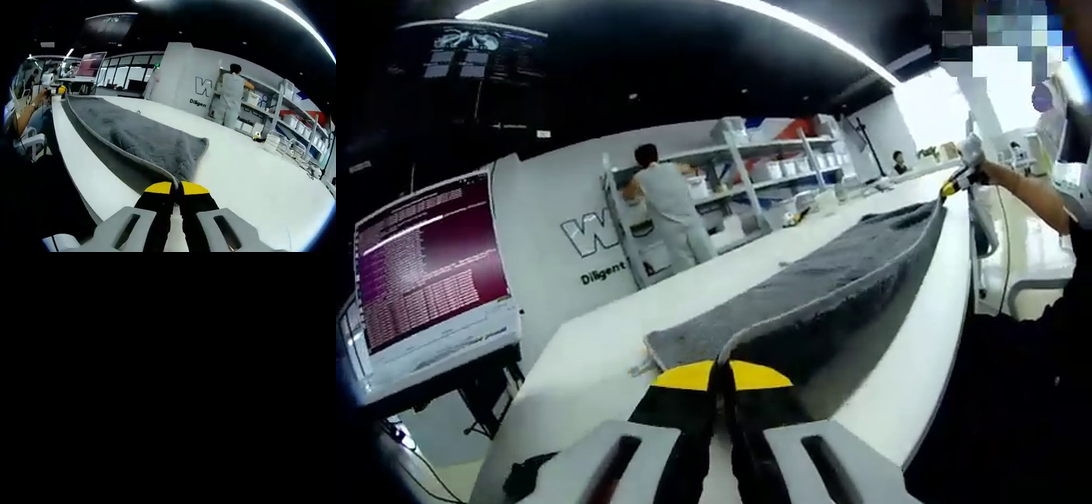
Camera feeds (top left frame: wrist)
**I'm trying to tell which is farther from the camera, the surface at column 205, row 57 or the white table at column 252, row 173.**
The surface at column 205, row 57 is the more distant one.

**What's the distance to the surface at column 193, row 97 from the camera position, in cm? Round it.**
283 centimetres.

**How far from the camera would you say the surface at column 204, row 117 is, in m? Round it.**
2.81 metres or so.

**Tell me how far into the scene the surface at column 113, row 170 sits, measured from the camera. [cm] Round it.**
About 14 centimetres.

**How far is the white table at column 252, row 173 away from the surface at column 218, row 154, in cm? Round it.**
My estimate is 13 centimetres.

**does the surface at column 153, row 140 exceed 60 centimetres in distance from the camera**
no

